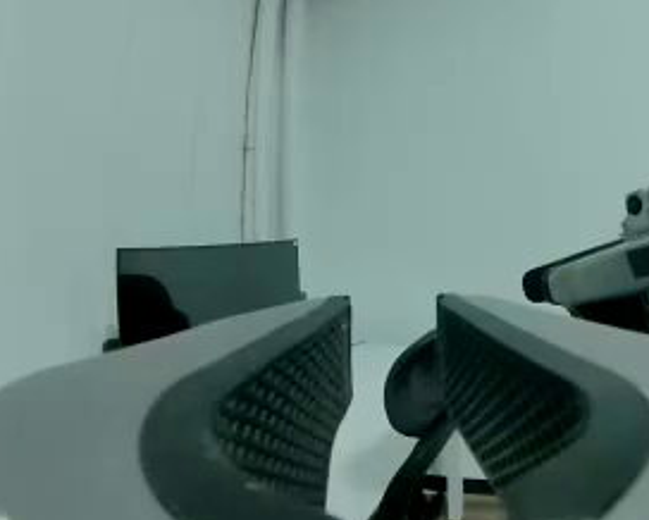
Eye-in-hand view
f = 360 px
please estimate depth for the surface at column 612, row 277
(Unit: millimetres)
186mm
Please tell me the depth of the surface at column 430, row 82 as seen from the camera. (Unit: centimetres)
130.7cm
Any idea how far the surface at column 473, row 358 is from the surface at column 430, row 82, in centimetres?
147.0cm
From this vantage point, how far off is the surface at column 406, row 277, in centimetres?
146.3cm
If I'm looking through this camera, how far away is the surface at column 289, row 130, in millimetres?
1491mm
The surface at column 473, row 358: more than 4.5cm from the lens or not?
yep
